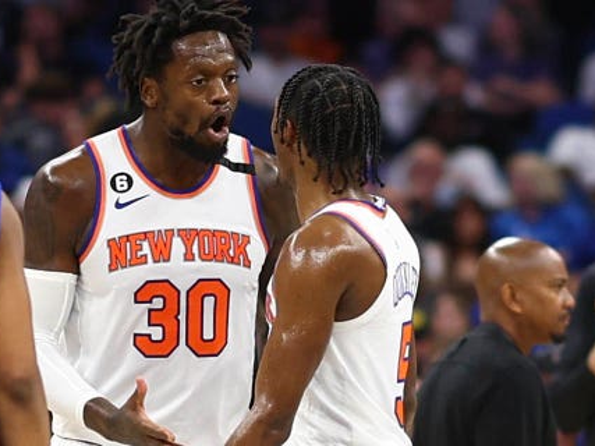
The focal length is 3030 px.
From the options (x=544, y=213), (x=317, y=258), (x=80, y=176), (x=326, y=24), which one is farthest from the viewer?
(x=326, y=24)

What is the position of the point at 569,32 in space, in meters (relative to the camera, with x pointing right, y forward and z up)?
(2.34, 26.02, 1.64)

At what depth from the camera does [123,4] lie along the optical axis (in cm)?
2377

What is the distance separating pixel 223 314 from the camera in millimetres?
9470

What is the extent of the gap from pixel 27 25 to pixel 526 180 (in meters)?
3.98

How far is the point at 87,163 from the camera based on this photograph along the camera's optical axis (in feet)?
31.0

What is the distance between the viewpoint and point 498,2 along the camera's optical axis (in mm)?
25429

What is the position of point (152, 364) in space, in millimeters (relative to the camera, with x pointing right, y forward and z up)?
(-449, 9378, -438)

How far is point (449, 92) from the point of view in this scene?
2306 cm

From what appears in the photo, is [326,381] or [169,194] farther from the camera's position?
[169,194]

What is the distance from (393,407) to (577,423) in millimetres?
5007

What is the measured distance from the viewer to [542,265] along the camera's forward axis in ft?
35.6

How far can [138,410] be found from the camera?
845 centimetres

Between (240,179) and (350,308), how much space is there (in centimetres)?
185

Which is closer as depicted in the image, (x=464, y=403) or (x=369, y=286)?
(x=369, y=286)

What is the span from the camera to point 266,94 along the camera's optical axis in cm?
2336

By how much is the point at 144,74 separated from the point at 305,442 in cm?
187

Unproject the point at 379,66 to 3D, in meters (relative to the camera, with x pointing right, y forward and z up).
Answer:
(0.67, 24.57, 1.27)

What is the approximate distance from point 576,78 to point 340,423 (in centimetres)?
1791

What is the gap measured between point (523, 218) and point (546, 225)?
205 mm

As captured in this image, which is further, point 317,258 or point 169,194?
point 169,194

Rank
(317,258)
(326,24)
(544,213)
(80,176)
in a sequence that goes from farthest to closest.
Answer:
(326,24) > (544,213) > (80,176) > (317,258)

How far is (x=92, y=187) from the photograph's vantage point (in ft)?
30.7
